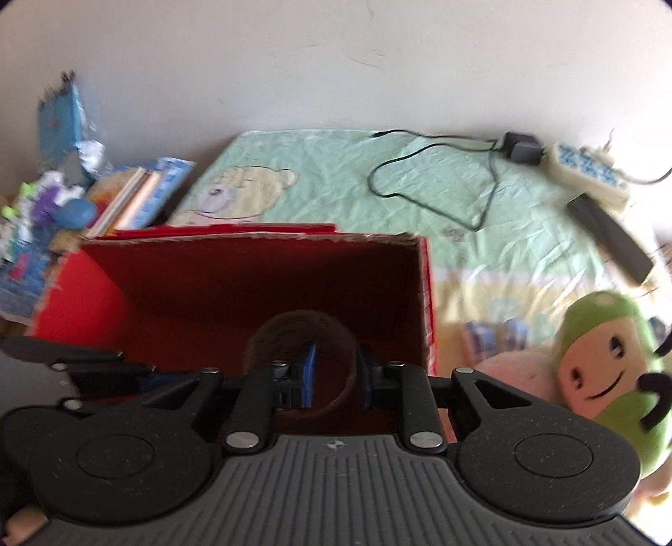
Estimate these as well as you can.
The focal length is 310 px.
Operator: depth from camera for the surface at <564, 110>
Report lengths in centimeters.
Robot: 38.2 centimeters
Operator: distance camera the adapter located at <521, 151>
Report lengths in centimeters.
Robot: 41.4 centimeters
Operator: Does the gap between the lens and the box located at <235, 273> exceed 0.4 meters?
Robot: no
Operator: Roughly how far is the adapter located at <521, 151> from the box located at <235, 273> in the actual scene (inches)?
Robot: 18.1 inches
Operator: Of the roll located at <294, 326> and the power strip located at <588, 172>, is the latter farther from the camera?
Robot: yes
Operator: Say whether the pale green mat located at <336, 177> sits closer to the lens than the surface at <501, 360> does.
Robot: no
